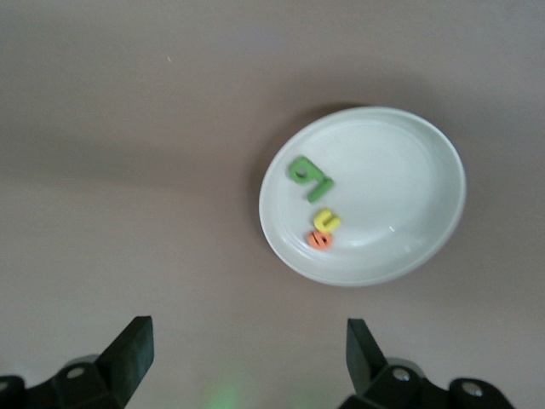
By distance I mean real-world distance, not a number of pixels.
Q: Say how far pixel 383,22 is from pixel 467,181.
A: about 0.180 meters
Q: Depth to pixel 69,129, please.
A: about 0.312 meters
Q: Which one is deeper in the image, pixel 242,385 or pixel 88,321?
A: pixel 242,385
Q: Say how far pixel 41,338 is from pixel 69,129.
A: about 0.332 meters
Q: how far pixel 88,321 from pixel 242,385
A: about 0.248 meters
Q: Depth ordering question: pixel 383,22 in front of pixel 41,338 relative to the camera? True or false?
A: true
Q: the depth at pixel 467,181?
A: about 0.336 meters
